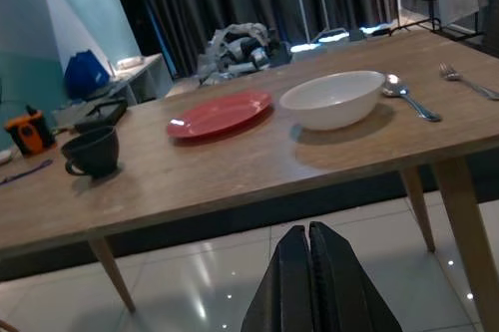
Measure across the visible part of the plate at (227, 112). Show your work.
Actual size ≈ 21.6 cm
Endpoints: (167, 132), (271, 98)
Size in the image = √((271 − 167)² + (132 − 98)²) = 109 px
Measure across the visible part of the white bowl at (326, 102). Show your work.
Actual size ≈ 12.9 cm
Endpoints: (290, 112), (380, 89)
Size in the image = √((380 − 290)² + (112 − 89)²) = 93 px
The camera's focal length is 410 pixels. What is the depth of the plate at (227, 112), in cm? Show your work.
Distance from the camera = focal length × actual size / size in the image = 410 × 21.6 / 109 = 81.2 cm
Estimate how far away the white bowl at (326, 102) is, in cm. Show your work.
Distance from the camera = focal length × actual size / size in the image = 410 × 12.9 / 93 = 56.9 cm
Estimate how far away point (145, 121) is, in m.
0.977
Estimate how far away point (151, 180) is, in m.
0.632
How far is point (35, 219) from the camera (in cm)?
61.9
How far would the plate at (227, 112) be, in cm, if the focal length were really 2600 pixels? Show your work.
Distance from the camera = focal length × actual size / size in the image = 2600 × 21.6 / 109 = 515.2 cm
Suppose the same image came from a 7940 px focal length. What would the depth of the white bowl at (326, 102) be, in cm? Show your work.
Distance from the camera = focal length × actual size / size in the image = 7940 × 12.9 / 93 = 1101.4 cm
